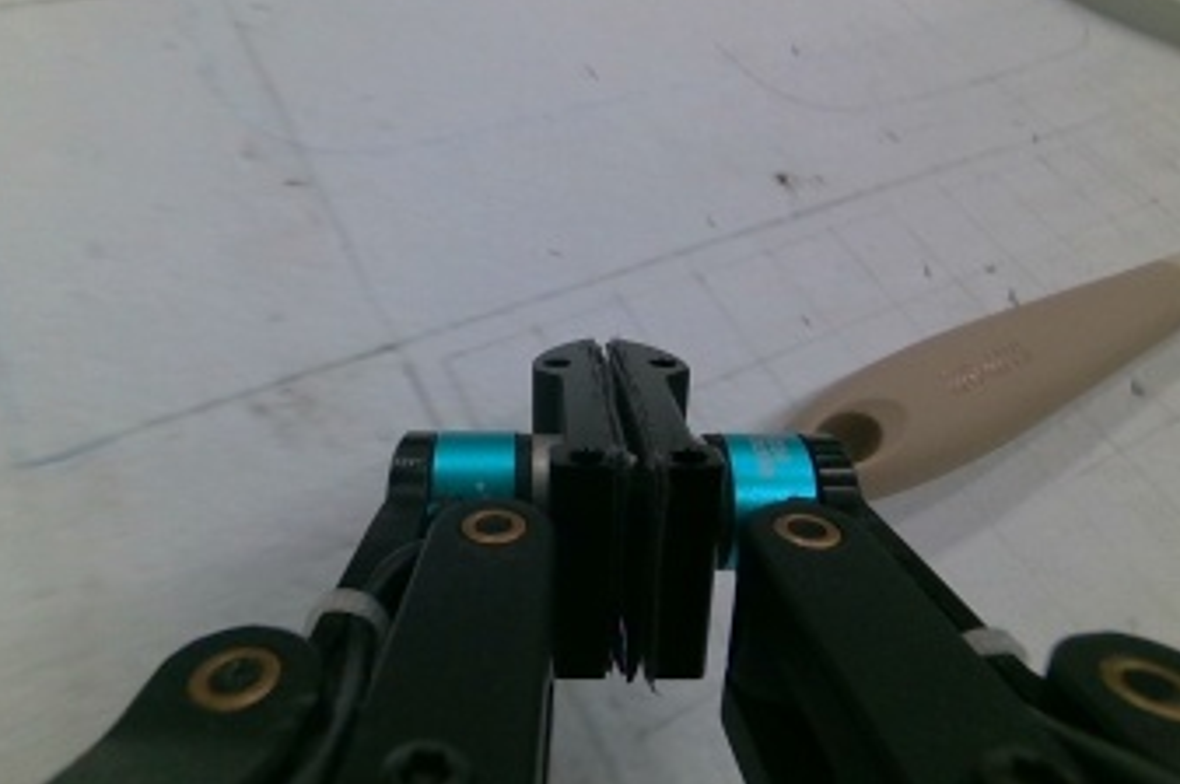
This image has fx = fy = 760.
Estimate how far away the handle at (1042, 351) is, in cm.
16.0
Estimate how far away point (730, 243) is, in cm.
17.1
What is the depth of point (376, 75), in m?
0.187
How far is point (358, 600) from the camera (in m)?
0.069
